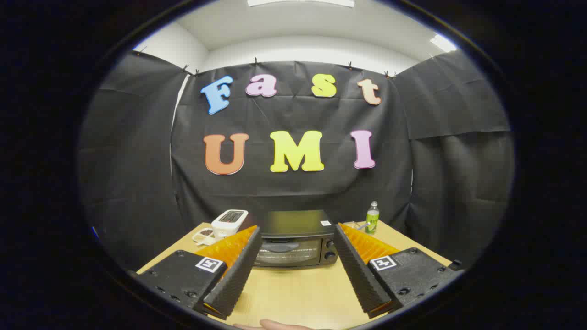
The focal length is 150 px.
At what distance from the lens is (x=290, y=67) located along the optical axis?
95.0 cm

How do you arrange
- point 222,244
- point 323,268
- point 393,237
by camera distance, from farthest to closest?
point 393,237 > point 323,268 > point 222,244

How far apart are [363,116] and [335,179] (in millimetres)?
580

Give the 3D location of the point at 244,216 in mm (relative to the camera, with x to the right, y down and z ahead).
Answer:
(-229, 229, 602)

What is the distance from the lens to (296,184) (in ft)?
2.981

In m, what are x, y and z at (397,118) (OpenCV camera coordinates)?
(0.803, -0.480, 0.931)

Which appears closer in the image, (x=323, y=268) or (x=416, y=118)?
(x=323, y=268)

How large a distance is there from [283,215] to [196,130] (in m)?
0.895

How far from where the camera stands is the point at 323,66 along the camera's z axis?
3.196ft

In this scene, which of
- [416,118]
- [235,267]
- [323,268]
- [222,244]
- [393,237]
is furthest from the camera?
[416,118]

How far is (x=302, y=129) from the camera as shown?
0.947 meters

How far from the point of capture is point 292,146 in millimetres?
933

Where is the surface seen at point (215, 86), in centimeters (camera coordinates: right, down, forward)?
(-65.5, -78.2, 89.0)

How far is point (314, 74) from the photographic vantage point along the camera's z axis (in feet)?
3.173

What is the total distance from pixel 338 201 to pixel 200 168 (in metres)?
0.931

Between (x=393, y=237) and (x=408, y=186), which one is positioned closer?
(x=393, y=237)

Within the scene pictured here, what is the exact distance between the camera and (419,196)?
31.56 inches

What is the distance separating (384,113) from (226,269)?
127.0 centimetres

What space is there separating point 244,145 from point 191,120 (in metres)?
0.511

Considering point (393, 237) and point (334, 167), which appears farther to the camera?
point (334, 167)

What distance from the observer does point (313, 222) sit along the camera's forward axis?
1.553ft

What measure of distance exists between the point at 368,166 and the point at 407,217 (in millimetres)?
599

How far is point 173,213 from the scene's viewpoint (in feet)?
2.423
